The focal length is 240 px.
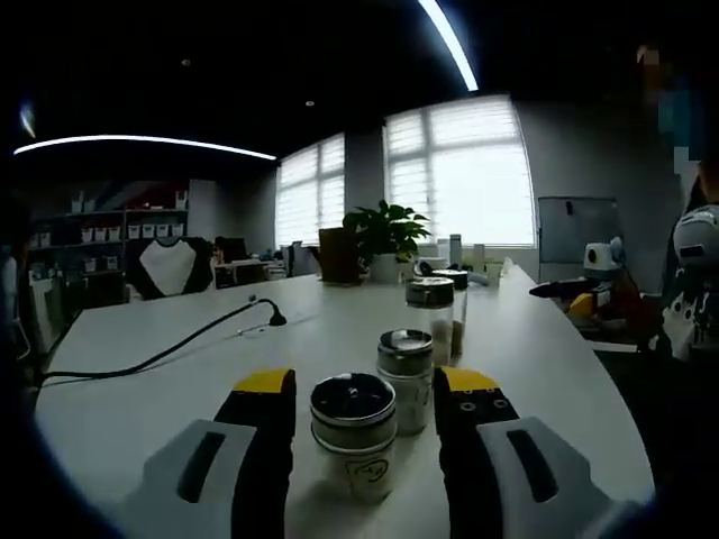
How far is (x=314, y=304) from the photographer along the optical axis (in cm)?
64.8

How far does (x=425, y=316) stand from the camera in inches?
9.20

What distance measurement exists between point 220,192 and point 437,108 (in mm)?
4288

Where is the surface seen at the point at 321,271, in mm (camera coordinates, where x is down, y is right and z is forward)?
(21, -218, 1117)

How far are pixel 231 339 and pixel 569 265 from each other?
2377mm

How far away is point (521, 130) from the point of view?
176.5cm

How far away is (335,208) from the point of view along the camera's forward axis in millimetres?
3199

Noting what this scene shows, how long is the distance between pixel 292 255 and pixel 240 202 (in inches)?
144.38

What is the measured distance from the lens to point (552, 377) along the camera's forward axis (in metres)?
0.20

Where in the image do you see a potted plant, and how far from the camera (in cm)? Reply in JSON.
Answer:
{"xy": [381, 230], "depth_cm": 98.8}

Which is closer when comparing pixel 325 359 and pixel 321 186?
pixel 325 359

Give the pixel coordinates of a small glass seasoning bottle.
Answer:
(355, 456)

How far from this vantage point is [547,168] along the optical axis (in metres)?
1.69

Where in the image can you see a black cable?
(169, 349)

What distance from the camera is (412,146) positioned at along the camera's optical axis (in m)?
2.48

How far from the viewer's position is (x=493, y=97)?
1858 mm

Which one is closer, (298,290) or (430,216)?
(298,290)

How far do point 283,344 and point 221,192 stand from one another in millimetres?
4996

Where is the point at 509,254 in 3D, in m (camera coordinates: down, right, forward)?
(-0.123, 1.394, 2.043)

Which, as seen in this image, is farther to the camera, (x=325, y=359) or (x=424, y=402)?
(x=325, y=359)
